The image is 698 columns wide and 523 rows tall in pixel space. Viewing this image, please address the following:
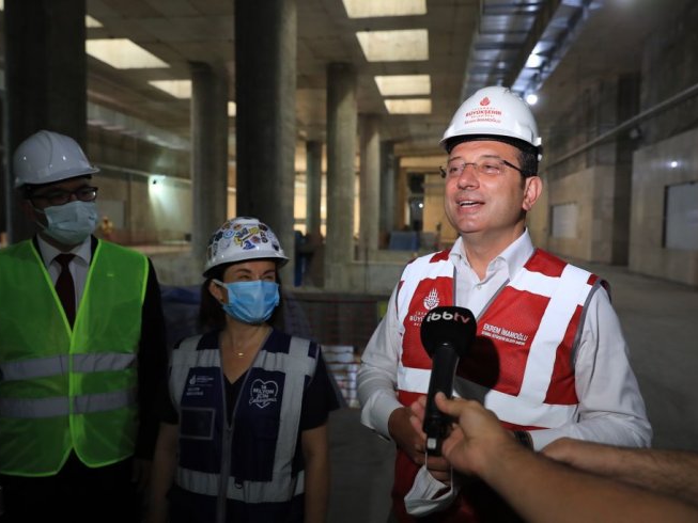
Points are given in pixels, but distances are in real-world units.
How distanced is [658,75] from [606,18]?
2795 mm

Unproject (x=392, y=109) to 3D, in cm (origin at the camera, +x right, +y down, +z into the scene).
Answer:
(212, -740, 2594)

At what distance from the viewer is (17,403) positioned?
227 centimetres

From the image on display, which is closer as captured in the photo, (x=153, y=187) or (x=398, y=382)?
(x=398, y=382)

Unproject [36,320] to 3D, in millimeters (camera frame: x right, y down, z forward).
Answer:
(-1380, 262, 2341)

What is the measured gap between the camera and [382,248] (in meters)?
31.3

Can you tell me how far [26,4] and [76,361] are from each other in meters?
7.22

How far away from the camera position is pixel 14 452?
2.25 m

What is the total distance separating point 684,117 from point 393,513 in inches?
635

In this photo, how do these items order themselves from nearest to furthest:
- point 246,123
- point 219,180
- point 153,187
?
point 246,123 < point 219,180 < point 153,187

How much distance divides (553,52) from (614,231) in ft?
34.0

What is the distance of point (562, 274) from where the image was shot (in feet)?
5.98

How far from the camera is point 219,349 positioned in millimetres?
2348

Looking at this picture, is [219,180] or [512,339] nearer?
[512,339]

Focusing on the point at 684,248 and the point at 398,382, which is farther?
the point at 684,248

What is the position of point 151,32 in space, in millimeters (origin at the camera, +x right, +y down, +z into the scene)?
(-5959, -6908, 16001)

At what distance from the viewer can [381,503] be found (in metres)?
4.05

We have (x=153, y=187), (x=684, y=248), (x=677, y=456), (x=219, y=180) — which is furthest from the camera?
(x=153, y=187)

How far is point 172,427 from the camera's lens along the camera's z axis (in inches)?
90.3

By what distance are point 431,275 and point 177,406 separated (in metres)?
1.20

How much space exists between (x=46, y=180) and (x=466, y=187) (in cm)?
203

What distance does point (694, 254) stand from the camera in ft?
45.6

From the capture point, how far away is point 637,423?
65.5 inches
